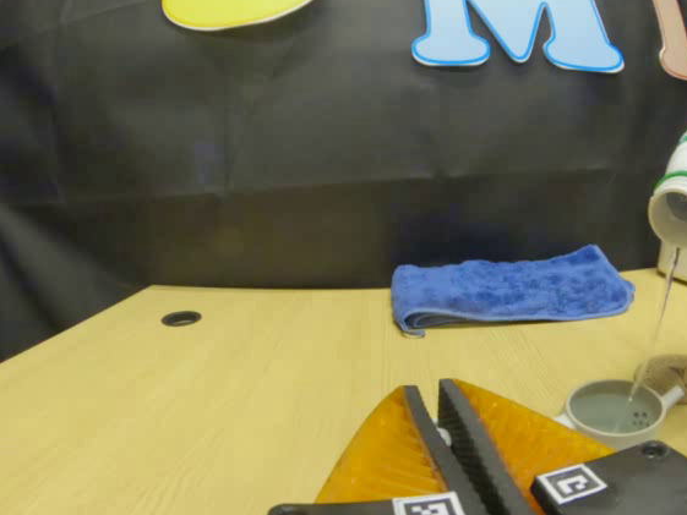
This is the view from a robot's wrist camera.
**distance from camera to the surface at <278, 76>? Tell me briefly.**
Estimated at 21.5 inches.

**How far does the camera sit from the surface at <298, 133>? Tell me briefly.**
22.3 inches or so.

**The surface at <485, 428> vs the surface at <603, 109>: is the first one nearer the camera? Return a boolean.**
true

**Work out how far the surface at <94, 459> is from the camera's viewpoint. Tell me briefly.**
Depth: 8.3 inches.

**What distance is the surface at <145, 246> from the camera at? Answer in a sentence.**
The depth is 25.2 inches.

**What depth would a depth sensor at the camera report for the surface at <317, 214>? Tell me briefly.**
Maybe 23.7 inches.

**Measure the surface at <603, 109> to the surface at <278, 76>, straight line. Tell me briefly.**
~22.1 inches

